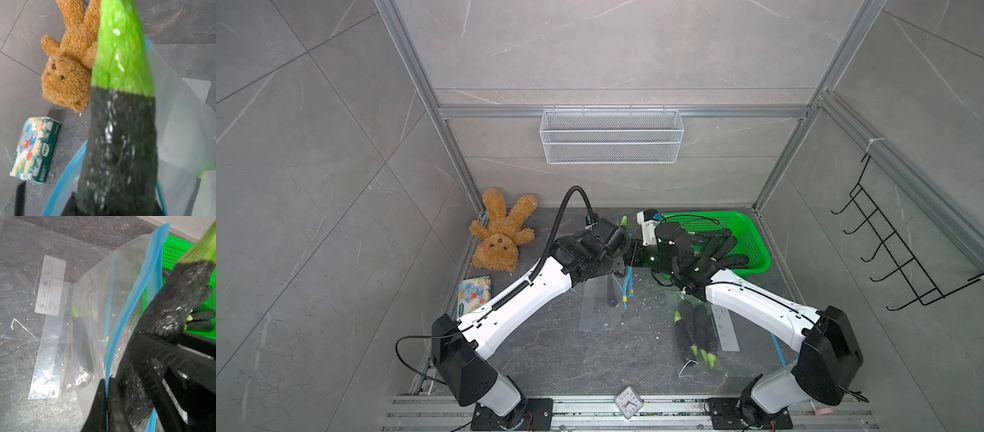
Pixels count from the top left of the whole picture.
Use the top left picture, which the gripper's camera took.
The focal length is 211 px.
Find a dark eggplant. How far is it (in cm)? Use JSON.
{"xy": [124, 125], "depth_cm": 6.9}
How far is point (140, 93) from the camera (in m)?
0.073
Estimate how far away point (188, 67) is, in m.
0.382
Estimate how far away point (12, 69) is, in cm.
61.6
